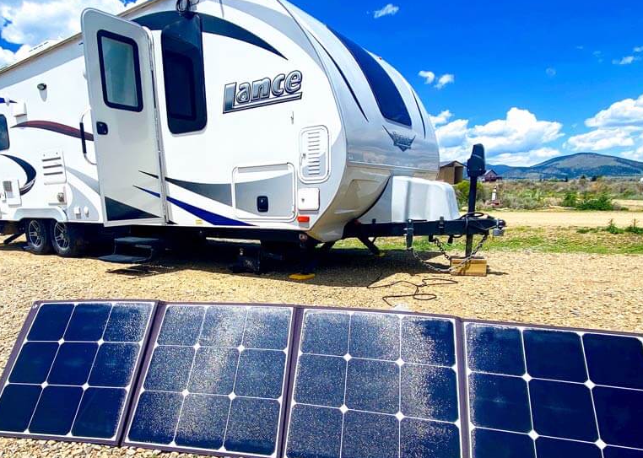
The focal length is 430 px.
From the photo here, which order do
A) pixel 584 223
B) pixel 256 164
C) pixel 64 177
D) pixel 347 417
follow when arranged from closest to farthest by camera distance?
pixel 347 417, pixel 256 164, pixel 64 177, pixel 584 223

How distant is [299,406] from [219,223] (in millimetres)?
4403

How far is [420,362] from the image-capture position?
271cm

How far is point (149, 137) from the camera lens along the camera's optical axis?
693 cm

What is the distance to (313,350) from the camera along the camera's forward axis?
2839mm

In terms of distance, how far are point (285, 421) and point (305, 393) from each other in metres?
0.21

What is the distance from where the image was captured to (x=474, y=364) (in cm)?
268

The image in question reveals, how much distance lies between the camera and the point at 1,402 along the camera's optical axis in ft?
9.22

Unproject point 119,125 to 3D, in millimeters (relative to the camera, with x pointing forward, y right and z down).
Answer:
(6595, -3175, -1618)

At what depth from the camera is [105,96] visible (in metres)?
6.40

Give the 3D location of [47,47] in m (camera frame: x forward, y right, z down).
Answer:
(7.51, -4.91, -3.24)

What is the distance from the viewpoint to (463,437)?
2433mm

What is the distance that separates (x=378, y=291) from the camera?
6101 millimetres

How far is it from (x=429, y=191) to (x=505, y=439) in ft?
16.0

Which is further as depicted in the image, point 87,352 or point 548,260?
point 548,260

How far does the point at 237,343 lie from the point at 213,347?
0.56 feet

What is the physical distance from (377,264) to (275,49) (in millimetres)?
4095

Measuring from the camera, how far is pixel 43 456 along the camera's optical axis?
98.4 inches

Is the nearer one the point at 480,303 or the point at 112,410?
the point at 112,410

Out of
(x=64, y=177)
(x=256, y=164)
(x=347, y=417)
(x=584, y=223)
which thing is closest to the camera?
(x=347, y=417)

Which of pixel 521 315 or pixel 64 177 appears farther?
pixel 64 177

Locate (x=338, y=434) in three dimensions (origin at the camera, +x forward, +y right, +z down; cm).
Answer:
(252, 10, 123)

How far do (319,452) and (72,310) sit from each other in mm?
2216
